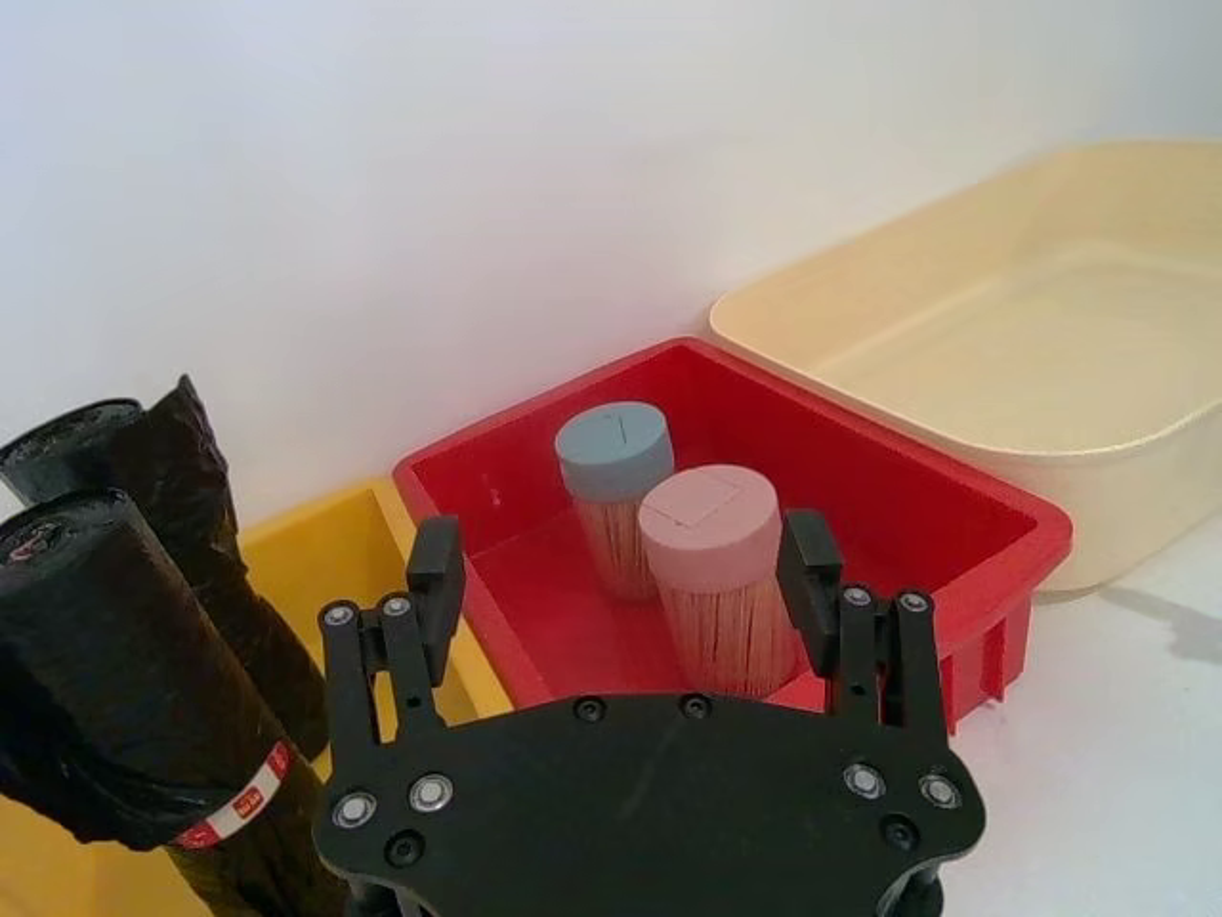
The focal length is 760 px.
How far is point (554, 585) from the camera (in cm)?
37.0
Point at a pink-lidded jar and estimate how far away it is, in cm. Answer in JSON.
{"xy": [711, 572], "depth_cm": 25.0}
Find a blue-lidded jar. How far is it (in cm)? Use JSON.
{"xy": [615, 467], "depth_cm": 30.6}
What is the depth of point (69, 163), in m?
0.28
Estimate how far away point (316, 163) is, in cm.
32.2
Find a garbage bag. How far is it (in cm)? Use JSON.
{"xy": [107, 671], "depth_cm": 17.5}
